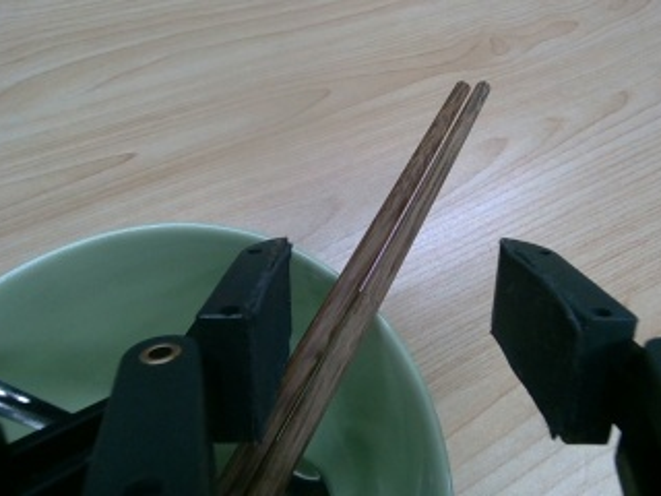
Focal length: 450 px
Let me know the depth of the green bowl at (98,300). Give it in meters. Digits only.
0.119

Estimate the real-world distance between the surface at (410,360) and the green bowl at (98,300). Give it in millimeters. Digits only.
81

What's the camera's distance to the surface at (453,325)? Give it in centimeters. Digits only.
17.6

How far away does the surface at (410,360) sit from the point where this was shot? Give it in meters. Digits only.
0.098

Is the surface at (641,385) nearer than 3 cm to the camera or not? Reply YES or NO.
NO

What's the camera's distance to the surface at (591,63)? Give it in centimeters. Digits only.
24.7

